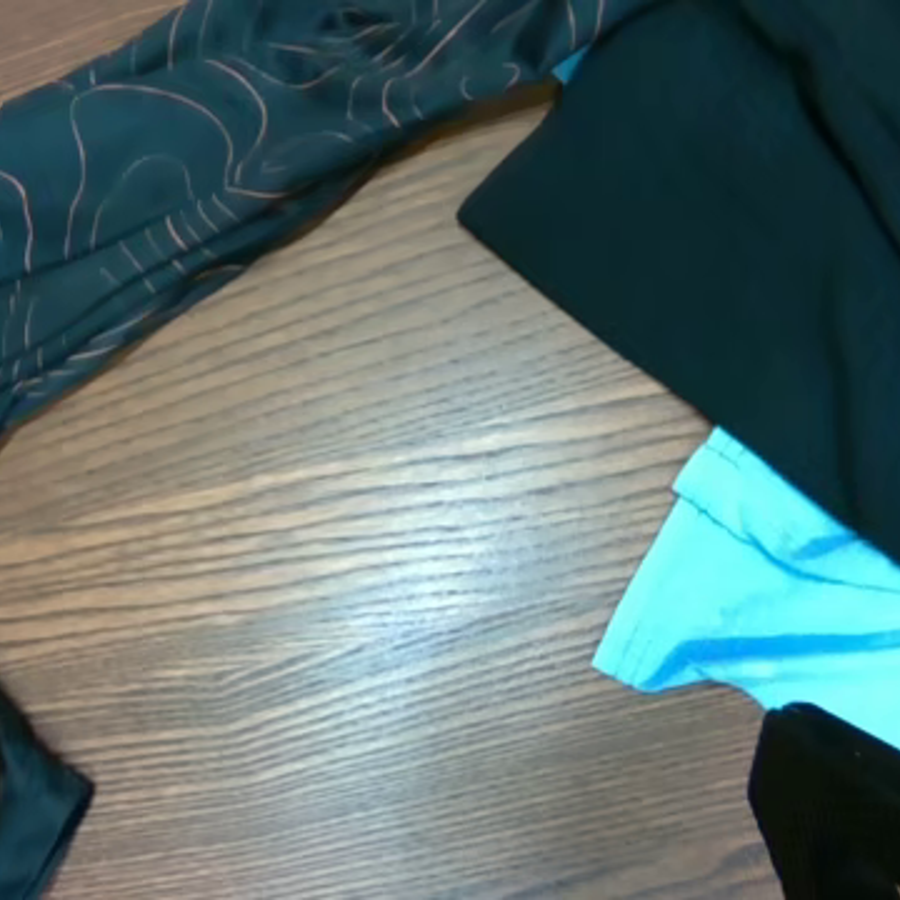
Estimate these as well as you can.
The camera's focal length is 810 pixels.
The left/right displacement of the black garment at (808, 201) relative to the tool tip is 0.162 m to the right.
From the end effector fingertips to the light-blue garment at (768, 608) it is 0.239 m.
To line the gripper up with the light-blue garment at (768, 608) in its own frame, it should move 0.139 m to the right and 0.100 m down.
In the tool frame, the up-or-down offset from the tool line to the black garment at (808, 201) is 0.029 m up.
